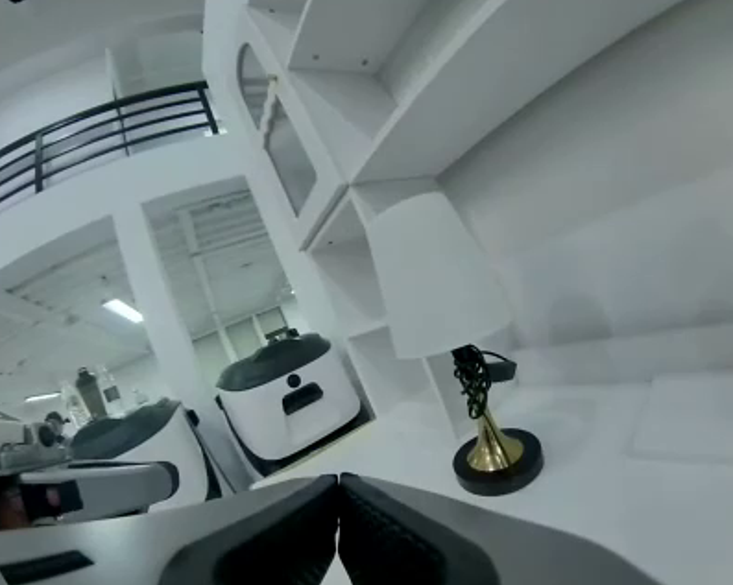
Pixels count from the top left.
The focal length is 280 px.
Taking depth into account, what's the distance between the spot at pixel (438, 309) and the spot at pixel (558, 137)? Use cm. Roughly is fine.
39

distance from camera to the spot at pixel (132, 130)? Use cm. Roughly is fine.
183

How far apart, point to point, are the spot at pixel (436, 489) and the spot at pixel (394, 338)? Use cm. Roughly is fine.
24

From this vantage point, how far off is the spot at pixel (558, 137)? Use cm. Roughly is fine.
40

How much is the distance from the spot at pixel (477, 146) to the spot at pixel (132, 130)? Use cm. Roughly is fine.
282

Find the depth of the spot at pixel (436, 489). Use cm. Roughly is fine.
35

What's the camera depth reading for the spot at pixel (167, 336)? Use cm. Roughly is fine.
139

Okay, the spot at pixel (438, 309) versus the spot at pixel (394, 338): which one's closer to the camera?
spot at pixel (438, 309)

